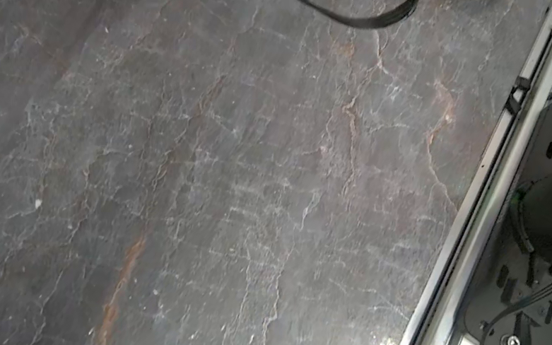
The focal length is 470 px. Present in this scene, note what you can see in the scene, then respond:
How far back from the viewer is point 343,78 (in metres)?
0.343

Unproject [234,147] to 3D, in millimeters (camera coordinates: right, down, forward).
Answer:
(-24, -16, 314)

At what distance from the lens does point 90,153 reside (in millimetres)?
299

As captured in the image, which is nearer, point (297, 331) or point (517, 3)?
point (297, 331)

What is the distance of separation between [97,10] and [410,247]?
25.2 cm

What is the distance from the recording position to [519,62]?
37.7 cm

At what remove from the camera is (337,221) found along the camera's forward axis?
1.017ft

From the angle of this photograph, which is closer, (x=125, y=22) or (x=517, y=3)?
(x=125, y=22)

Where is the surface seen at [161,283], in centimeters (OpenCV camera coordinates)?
(-6.1, 5.7, 28.4)

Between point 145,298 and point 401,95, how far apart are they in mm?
214

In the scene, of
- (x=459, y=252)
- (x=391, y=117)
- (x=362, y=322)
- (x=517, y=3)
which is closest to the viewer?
(x=362, y=322)

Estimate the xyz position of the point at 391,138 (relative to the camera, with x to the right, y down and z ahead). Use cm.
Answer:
(8.5, -2.4, 33.5)

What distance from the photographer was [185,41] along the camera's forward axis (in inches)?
13.00

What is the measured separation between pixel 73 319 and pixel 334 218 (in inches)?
6.01

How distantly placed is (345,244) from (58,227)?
165 mm

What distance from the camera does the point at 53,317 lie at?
272 mm

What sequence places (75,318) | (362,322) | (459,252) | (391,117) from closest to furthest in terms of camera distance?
(75,318) < (362,322) < (459,252) < (391,117)

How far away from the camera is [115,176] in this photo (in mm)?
297

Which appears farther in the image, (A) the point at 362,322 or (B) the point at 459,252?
(B) the point at 459,252

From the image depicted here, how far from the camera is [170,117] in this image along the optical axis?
31.3 cm

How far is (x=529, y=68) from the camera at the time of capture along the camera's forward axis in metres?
0.377

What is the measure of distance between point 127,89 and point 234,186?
8.8 cm

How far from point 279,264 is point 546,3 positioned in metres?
0.341
